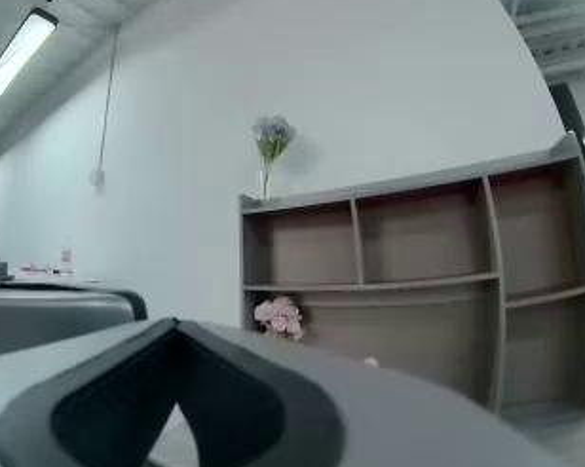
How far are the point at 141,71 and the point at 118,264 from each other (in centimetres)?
112.2

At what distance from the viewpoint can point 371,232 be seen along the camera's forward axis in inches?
33.43

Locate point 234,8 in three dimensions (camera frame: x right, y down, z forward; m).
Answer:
(-0.204, -1.072, 1.119)

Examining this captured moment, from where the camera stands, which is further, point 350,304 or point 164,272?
point 164,272

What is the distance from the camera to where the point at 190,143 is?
1128mm

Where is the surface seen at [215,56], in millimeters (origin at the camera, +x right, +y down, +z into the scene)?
(-307, -812, 1132)

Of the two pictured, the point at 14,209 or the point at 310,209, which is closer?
the point at 310,209

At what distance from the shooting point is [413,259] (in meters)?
0.81

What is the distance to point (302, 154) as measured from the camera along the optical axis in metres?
0.96

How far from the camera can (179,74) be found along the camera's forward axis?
1203 mm

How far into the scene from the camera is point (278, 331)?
811 mm

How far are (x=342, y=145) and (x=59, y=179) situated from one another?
72.94 inches

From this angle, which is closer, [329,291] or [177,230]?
[329,291]

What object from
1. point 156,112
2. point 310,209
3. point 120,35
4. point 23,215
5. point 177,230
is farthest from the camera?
point 23,215

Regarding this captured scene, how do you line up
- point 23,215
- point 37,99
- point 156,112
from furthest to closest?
1. point 37,99
2. point 23,215
3. point 156,112

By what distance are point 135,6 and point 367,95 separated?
5.836 feet

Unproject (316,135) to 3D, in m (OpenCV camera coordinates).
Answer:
(0.089, -0.317, 0.946)

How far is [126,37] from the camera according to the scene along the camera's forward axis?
4.732 feet

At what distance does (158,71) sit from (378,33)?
110.0 centimetres

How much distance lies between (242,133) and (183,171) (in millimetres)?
308

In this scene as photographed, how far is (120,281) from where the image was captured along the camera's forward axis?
46.97 inches

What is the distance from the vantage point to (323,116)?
3.088 ft

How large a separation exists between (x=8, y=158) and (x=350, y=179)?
11.484 feet
